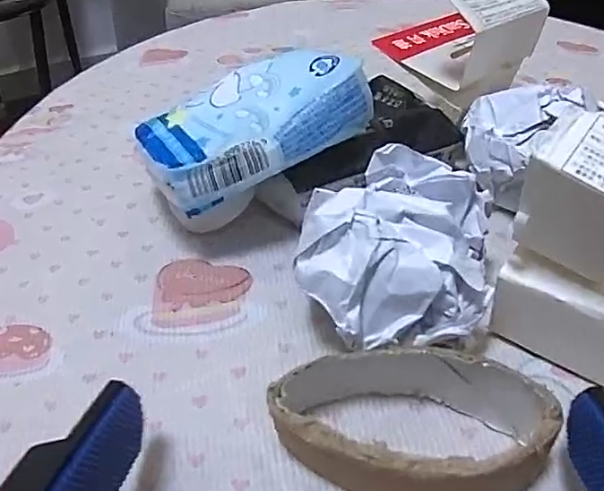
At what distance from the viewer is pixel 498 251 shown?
17.3 cm

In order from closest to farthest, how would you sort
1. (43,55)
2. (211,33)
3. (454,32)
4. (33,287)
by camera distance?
(33,287), (454,32), (211,33), (43,55)

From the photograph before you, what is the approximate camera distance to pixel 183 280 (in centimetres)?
16.9

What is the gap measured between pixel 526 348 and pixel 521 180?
0.062 m

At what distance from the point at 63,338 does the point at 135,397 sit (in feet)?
0.174

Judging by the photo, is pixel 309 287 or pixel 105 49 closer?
pixel 309 287

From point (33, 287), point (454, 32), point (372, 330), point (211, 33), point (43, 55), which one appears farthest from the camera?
point (43, 55)

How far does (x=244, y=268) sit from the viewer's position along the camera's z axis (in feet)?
0.567

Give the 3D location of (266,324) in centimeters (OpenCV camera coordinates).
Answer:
(-1.0, 2.2, 15.4)

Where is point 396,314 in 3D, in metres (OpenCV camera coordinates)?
(0.022, 0.016, 0.127)

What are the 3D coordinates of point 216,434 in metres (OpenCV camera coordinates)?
(-0.021, 0.045, 0.126)

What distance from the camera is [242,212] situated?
19.5cm

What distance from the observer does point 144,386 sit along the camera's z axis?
0.138 m

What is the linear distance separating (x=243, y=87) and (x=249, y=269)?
6.1cm

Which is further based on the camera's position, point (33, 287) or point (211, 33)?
point (211, 33)

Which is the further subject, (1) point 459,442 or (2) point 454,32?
(2) point 454,32

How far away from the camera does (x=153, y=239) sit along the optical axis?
18.6cm

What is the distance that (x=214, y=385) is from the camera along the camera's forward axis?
0.453 ft

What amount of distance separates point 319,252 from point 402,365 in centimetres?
3.4

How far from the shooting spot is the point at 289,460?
120mm

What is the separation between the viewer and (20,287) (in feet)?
0.552

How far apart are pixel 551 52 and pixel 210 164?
0.892 ft

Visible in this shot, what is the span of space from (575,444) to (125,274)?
139 millimetres
